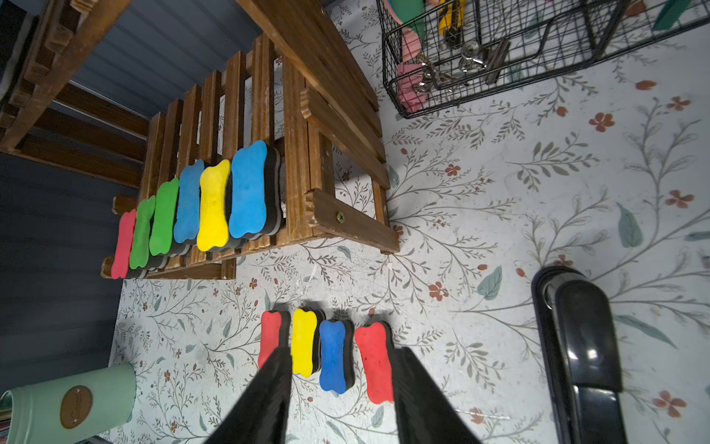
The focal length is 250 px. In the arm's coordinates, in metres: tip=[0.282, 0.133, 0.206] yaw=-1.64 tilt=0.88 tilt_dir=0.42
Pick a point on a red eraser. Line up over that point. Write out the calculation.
Red eraser: pixel (373, 338)
Spot straight below the gripper: (439, 319)
Gap right in the image: about -0.067 m
Gap up in the image: about -0.020 m
Image right, in the arm's axes = (cos(yaw), sin(yaw)) = (cos(-1.64), sin(-1.64)) = (-0.069, -0.998)
Image up, in the arm's axes = (-sin(yaw), cos(yaw)) = (0.998, -0.069)
Move = gap right * image right + gap up * image up = -0.067 * (-0.069, -0.998) + (-0.020) * (0.998, -0.069) = (-0.015, 0.068) m
Target = tip + move = (0.282, 0.133) + (-0.015, 0.068) = (0.267, 0.201) m
Length of the move = sqrt((-0.015)^2 + 0.068^2) = 0.070 m
Lined up to begin with (within 0.02 m)? 0.070 >= 0.02, so no
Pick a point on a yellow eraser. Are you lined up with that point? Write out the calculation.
Yellow eraser: pixel (213, 235)
Spot straight below the gripper: (439, 319)
Gap right in the image: about -0.141 m
Gap up in the image: about 0.064 m
Image right, in the arm's axes = (cos(yaw), sin(yaw)) = (cos(-1.64), sin(-1.64)) = (-0.069, -0.998)
Image up, in the arm's axes = (-sin(yaw), cos(yaw)) = (0.998, -0.069)
Move = gap right * image right + gap up * image up = -0.141 * (-0.069, -0.998) + 0.064 * (0.998, -0.069) = (0.074, 0.136) m
Target = tip + move = (0.282, 0.133) + (0.074, 0.136) = (0.356, 0.269) m
Length of the move = sqrt(0.074^2 + 0.136^2) = 0.155 m
Lined up (within 0.02 m)? 0.155 >= 0.02, so no
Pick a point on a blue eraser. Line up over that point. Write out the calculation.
Blue eraser: pixel (336, 330)
Spot straight below the gripper: (439, 319)
Gap right in the image: about -0.113 m
Gap up in the image: about -0.015 m
Image right, in the arm's axes = (cos(yaw), sin(yaw)) = (cos(-1.64), sin(-1.64)) = (-0.069, -0.998)
Image up, in the arm's axes = (-sin(yaw), cos(yaw)) = (0.998, -0.069)
Move = gap right * image right + gap up * image up = -0.113 * (-0.069, -0.998) + (-0.015) * (0.998, -0.069) = (-0.007, 0.114) m
Target = tip + move = (0.282, 0.133) + (-0.007, 0.114) = (0.275, 0.247) m
Length of the move = sqrt((-0.007)^2 + 0.114^2) = 0.114 m
Lined up to begin with (within 0.02 m)? 0.114 >= 0.02, so no
